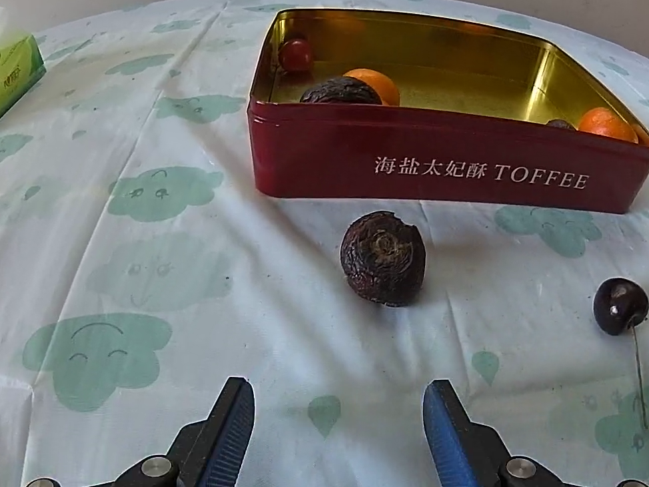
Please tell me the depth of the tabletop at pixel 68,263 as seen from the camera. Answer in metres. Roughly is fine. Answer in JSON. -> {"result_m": 0.17}
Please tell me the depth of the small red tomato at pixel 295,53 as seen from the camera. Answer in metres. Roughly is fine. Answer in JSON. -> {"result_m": 0.28}
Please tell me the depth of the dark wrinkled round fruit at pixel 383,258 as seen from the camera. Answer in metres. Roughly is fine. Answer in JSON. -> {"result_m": 0.15}
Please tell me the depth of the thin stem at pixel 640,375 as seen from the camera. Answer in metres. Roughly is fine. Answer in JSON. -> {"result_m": 0.14}
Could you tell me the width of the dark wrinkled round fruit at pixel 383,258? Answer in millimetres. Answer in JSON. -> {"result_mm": 33}
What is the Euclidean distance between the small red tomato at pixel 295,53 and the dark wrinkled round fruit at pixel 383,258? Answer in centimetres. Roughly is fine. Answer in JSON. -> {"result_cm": 21}
